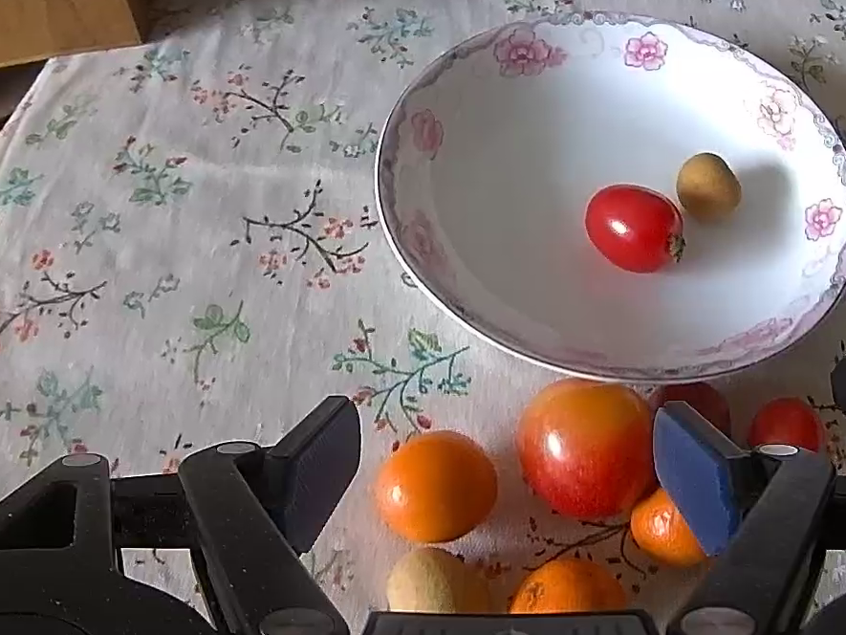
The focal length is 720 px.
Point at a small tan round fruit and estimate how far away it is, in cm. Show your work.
Pixel: (707, 184)
Edge pixels: (684, 161), (729, 215)
Apparent span = √((729 - 684)² + (215 - 161)²) = 70 px
True span ≈ 2.7 cm
Depth = focal length × true span / apparent span = 720 × 2.7 / 70 = 27.8 cm
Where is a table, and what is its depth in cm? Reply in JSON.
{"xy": [132, 217], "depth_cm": 27.4}
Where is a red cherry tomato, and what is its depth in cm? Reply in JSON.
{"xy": [634, 229], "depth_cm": 24.2}
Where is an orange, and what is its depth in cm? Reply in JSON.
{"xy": [435, 485], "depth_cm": 19.0}
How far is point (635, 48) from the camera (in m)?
0.314
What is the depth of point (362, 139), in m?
0.310
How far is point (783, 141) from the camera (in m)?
0.284
